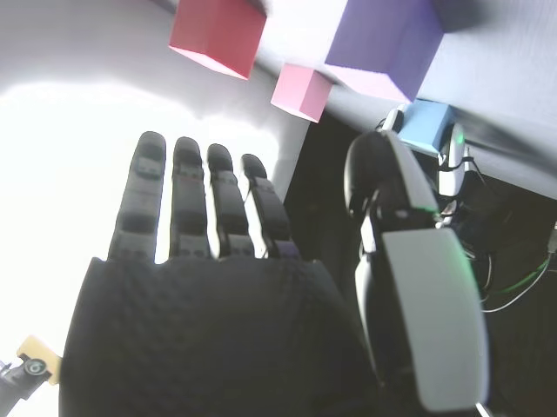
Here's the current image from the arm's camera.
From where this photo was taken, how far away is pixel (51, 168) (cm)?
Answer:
Close to 38.1 cm.
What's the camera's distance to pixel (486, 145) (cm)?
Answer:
Approximately 43.5 cm.
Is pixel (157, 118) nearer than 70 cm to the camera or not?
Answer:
Yep
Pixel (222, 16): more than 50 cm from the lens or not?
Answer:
Nope
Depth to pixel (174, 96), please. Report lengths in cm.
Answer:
Depth: 45.9 cm.
